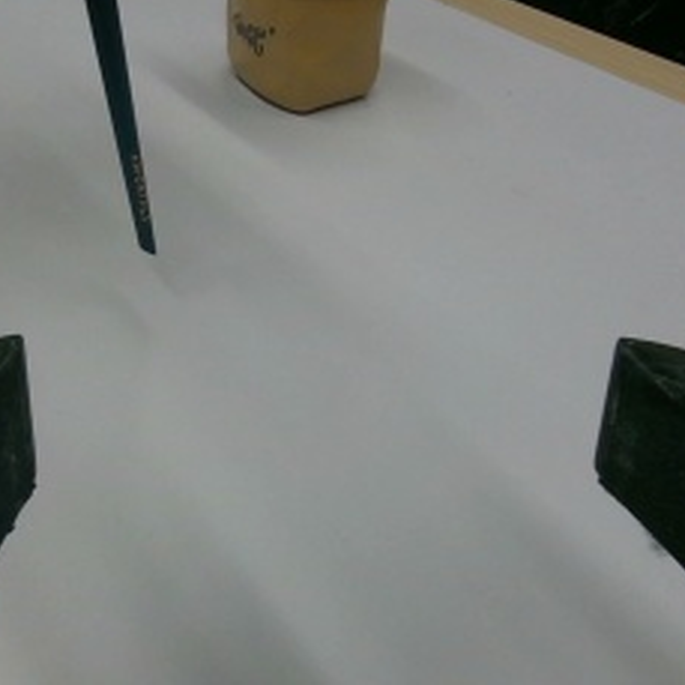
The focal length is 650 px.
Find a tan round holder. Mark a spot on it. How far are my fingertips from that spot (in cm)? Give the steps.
Where the fingertips would meet: pixel (310, 375), depth ≈ 11.2 cm
Tan round holder: pixel (306, 37), depth ≈ 29.5 cm
Forward = object depth - fingertip depth = 29.5 - 11.2 = 18.3 cm
Right of the fingertips ≈ 1.3 cm
Down from the fingertips ≈ -14.1 cm
Total distance = sqrt(forward^2 + right^2 + down^2) = sqrt(18.3^2 + 1.3^2 + (-14.1)^2) = 23.1 cm
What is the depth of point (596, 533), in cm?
17.0
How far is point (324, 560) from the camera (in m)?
0.164
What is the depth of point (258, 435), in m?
0.189
